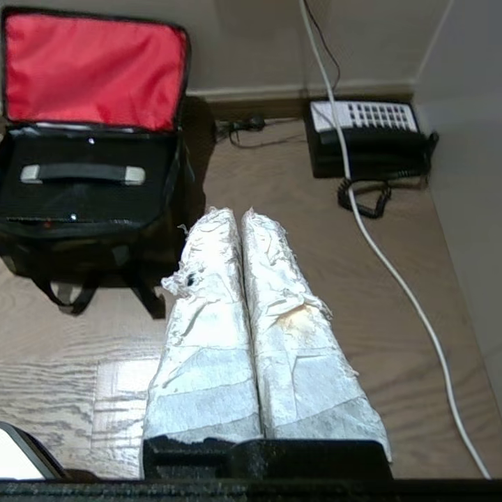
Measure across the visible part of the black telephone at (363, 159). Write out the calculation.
Physical size ≈ 21.3 cm
Edge pixels: (311, 158), (429, 161)
Size in pixels = sqrt((429 - 311)^2 + (161 - 158)^2) = 118 px
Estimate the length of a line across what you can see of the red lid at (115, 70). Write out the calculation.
Physical size ≈ 30.8 cm
Edge pixels: (4, 63), (185, 75)
Size in pixels = sqrt((185 - 4)^2 + (75 - 63)^2) = 181 px
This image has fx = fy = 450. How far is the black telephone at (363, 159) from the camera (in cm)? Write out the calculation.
Distance = focal length * physical size / size in pixels = 450 * 21.3 / 118 = 81.2 cm
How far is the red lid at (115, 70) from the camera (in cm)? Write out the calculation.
Distance = focal length * physical size / size in pixels = 450 * 30.8 / 181 = 76.6 cm
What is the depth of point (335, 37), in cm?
78.7
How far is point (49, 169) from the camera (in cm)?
71.3
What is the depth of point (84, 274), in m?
0.774
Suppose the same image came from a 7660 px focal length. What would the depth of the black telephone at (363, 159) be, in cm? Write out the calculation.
Distance = focal length * physical size / size in pixels = 7660 * 21.3 / 118 = 1382.7 cm
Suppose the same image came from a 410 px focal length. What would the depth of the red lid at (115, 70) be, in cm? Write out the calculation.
Distance = focal length * physical size / size in pixels = 410 * 30.8 / 181 = 69.8 cm
